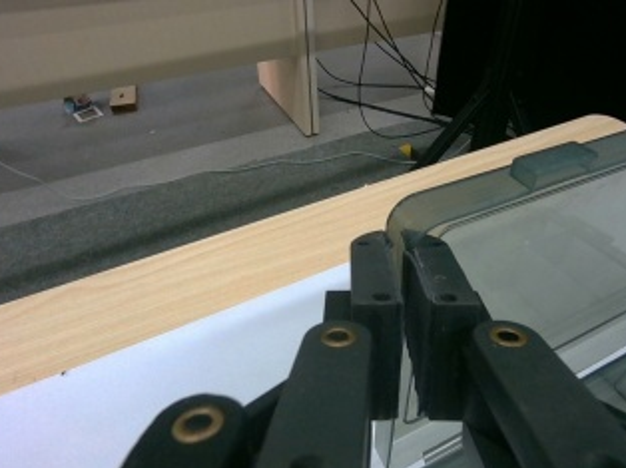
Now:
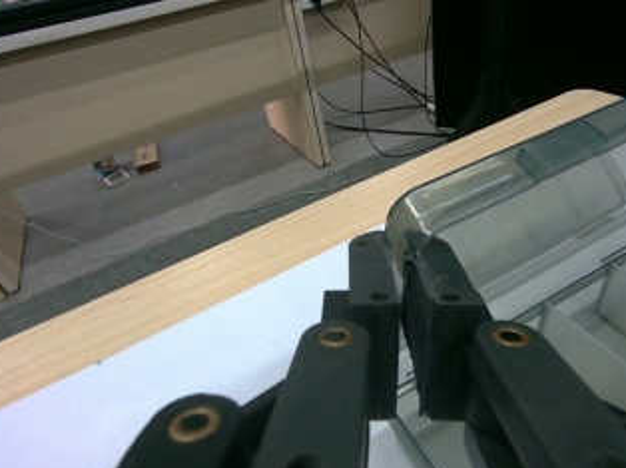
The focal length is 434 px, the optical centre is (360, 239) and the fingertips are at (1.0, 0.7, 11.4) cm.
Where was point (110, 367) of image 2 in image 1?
[77, 379]
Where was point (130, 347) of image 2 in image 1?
[101, 358]
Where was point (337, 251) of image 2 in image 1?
[339, 271]
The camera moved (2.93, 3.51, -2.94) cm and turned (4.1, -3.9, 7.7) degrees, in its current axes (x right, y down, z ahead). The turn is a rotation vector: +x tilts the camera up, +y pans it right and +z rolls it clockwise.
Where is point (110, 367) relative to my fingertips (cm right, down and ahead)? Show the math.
Same point in image 1: (77, 379)
Lens distortion: small
Corrected for the turn = (77, 379) rotated by (-4.1, 3.9, -7.7) degrees = (133, 442)
Shift in y = 442 - 367 = 75 px
Pixels from centre = 442 - 239 = 203 px
Depth = (focal length · move down - pixels from centre · move ahead) / shift = (434 · 3.51 - 203 · (-2.94)) / 75 = (1523.34 - (-596.82)) / 75 = 2120.16 / 75 = 28.3 cm
Right of the camera ≈ -16.5 cm
Down from the camera ≈ 8.4 cm
From the fingertips = (right, down, depth) - fingertips = (-16.5, 8.4, 28.3) - (1.0, 0.7, 11.4) = (-17.5, 7.7, 16.9) cm
Between the fingers? no
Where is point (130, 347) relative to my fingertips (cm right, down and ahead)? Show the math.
Same point in image 1: (101, 358)
Lens distortion: small
Corrected for the turn = (101, 358) rotated by (-4.1, 3.9, -7.7) degrees = (154, 419)
Shift in y = 419 - 347 = 72 px
Pixels from centre = 419 - 239 = 180 px
Depth = (focal length · move down - pixels from centre · move ahead) / shift = (434 · 3.51 - 180 · (-2.94)) / 72 = (1523.34 - (-529.2)) / 72 = 2052.54 / 72 = 28.5 cm
Right of the camera = (x - centre x) · depth / focal length = (130 - 360) · 28.5 / 434 = -15.1 cm
Down from the camera = (y - centre y) · depth / focal length = (347 - 239) · 28.5 / 434 = 7.1 cm
From the fingertips = (right, down, depth) - fingertips = (-15.1, 7.1, 28.5) - (1.0, 0.7, 11.4) = (-16.1, 6.4, 17.1) cm
Between the fingers? no
